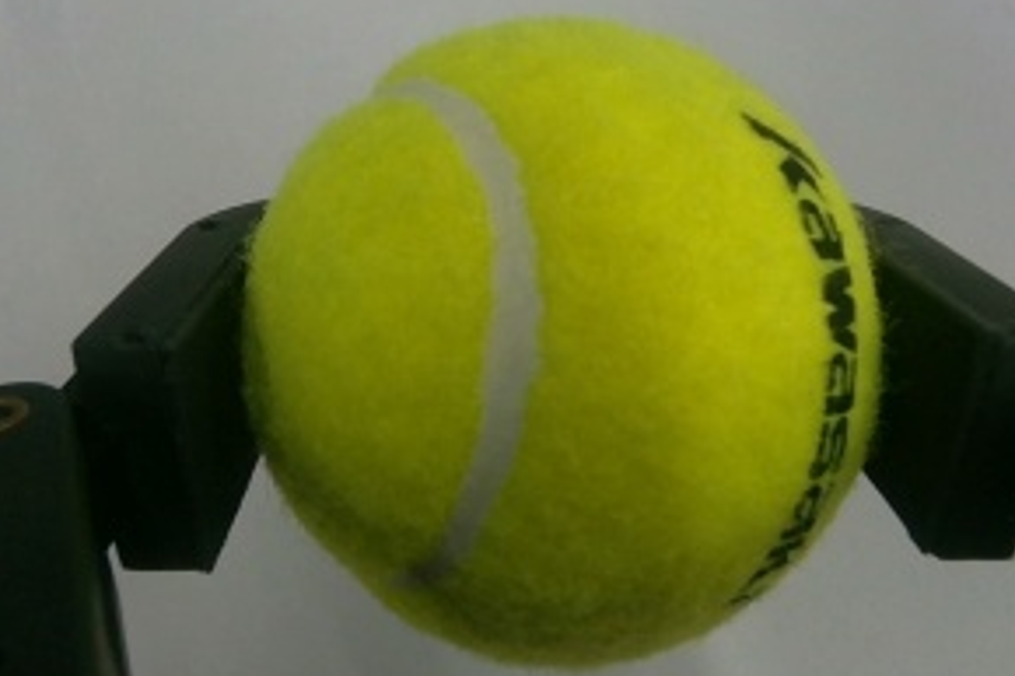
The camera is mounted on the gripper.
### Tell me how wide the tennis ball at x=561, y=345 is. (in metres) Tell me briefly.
The tennis ball at x=561, y=345 measures 0.063 metres across.

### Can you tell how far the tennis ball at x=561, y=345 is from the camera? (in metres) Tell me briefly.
The camera is separated from the tennis ball at x=561, y=345 by 0.064 metres.

